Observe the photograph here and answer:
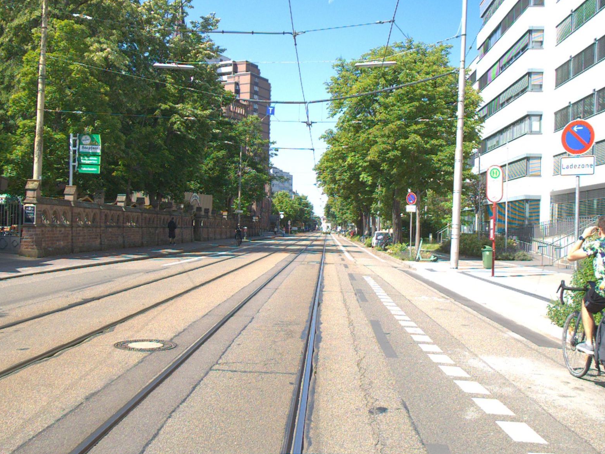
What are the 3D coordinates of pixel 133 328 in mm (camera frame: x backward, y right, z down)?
(-8995, -2425, 1383)

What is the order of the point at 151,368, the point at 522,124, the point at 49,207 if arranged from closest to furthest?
1. the point at 151,368
2. the point at 49,207
3. the point at 522,124

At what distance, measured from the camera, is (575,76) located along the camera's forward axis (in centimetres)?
4346

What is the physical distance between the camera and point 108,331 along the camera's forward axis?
857 centimetres

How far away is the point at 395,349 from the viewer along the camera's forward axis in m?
7.96

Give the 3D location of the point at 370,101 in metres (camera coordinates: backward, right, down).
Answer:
(-38.14, 4.16, -7.23)

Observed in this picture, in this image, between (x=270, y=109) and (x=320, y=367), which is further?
(x=270, y=109)

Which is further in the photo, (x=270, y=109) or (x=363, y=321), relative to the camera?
(x=270, y=109)

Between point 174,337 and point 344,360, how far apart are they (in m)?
2.51

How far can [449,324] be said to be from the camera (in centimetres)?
1022

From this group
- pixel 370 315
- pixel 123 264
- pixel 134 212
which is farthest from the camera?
pixel 134 212

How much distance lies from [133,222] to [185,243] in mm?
8798

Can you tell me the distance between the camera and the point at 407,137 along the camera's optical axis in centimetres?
3146

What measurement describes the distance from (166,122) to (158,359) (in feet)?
145

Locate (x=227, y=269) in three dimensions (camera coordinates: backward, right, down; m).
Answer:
(-20.82, -2.48, 1.35)

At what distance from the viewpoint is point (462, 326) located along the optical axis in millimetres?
10174

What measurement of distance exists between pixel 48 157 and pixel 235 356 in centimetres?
2571

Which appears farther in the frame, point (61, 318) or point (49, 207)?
point (49, 207)

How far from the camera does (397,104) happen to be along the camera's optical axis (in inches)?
1324

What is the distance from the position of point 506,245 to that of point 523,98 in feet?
61.4

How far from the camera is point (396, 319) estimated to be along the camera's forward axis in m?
10.5

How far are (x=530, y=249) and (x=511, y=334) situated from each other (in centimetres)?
2533

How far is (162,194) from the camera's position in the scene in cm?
5169
